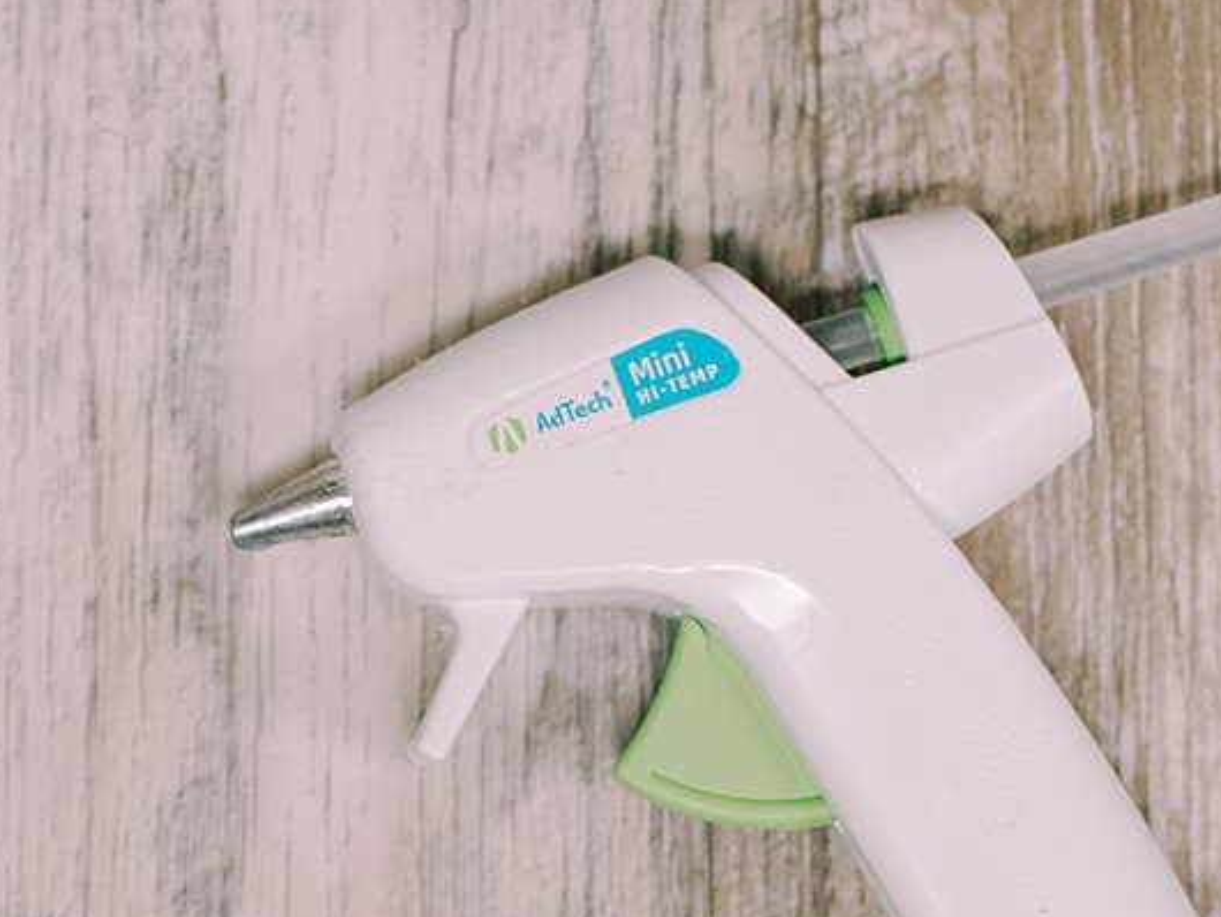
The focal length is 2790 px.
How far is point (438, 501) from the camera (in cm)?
35.4
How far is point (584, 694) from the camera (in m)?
0.389
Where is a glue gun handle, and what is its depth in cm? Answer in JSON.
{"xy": [968, 791], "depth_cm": 35.7}
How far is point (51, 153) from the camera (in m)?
0.389
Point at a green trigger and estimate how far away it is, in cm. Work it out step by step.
Position in the image: (717, 745)
Endpoints: (660, 676), (791, 830)
Size in the image = sqrt((791 - 660)^2 + (830 - 676)^2) = 202 px
Physical size: about 2.7 cm
Depth = focal length * physical size / size in the image = 2790 * 2.7 / 202 = 37.3 cm
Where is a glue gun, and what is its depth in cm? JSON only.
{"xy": [823, 572], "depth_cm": 35.4}
